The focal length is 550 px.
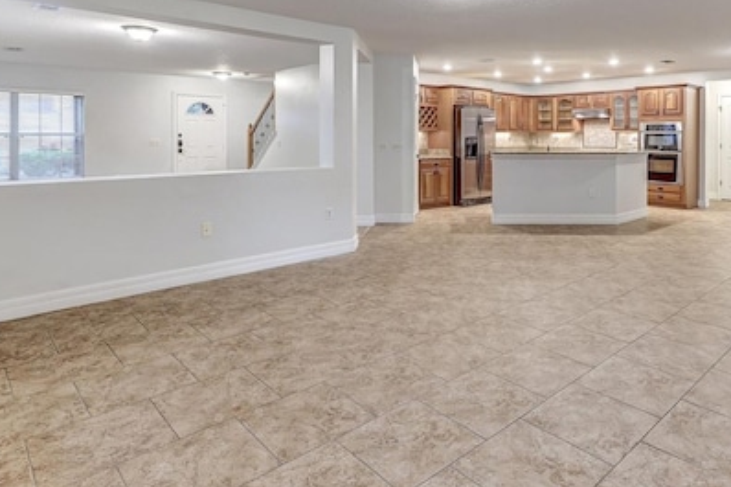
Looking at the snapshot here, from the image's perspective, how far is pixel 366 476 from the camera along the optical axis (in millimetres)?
2013

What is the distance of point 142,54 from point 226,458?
701 cm

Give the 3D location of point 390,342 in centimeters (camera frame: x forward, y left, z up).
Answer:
(329, -16, -57)

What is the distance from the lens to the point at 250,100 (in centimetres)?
1101

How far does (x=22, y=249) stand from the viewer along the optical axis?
416 centimetres

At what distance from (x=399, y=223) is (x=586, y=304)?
4258mm

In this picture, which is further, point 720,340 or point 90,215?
point 90,215

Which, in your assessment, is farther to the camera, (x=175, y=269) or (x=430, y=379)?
(x=175, y=269)

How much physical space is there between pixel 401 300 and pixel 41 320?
2403 millimetres

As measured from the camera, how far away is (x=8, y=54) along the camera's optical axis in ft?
26.5

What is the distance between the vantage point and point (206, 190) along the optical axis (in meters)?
5.02

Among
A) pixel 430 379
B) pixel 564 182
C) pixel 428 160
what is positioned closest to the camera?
pixel 430 379

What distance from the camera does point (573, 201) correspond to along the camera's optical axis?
7470mm

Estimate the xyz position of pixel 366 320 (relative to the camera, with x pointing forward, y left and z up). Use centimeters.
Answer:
(371, -3, -50)

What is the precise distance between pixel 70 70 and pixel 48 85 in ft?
1.31

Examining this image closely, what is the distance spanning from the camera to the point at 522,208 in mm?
7639

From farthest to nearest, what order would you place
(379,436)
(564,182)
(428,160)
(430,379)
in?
1. (428,160)
2. (564,182)
3. (430,379)
4. (379,436)

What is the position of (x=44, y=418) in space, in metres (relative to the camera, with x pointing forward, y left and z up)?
(2.64, 1.35, -0.74)

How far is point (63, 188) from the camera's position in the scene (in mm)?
4289

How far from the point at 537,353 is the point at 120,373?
2193 millimetres

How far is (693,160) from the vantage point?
878 cm

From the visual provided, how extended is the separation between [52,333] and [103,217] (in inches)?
41.4

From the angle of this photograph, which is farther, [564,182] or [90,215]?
[564,182]
